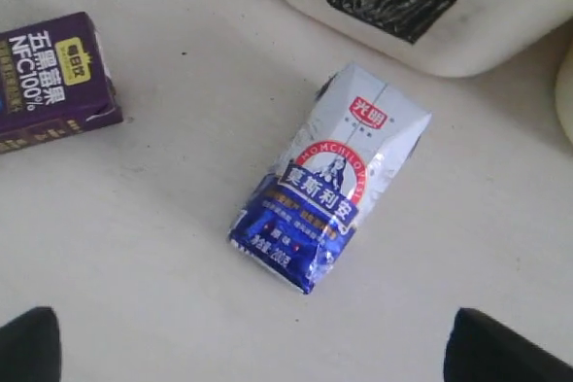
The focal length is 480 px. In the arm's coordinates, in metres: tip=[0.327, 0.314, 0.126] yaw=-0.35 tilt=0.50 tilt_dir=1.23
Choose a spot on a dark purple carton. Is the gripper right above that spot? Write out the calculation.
Dark purple carton: pixel (32, 85)
Spot straight below the gripper: (255, 309)
Offset right in the image ≈ -0.109 m
Offset up in the image ≈ 0.107 m
Image right, in the arm's axes = (cos(yaw), sin(yaw)) = (cos(-0.35), sin(-0.35)) = (0.939, -0.343)
Image up, in the arm's axes = (-sin(yaw), cos(yaw)) = (0.343, 0.939)
Move = offset right · image right + offset up · image up = -0.109 · (0.939, -0.343) + 0.107 · (0.343, 0.939) = (-0.066, 0.138) m
Goal = tip + move = (0.327, 0.314) + (-0.066, 0.138) = (0.261, 0.452) m
Distance to move = √((-0.066)² + 0.138²) = 0.153 m
Lined up (within 0.02 m)? 0.153 ≥ 0.02, so no
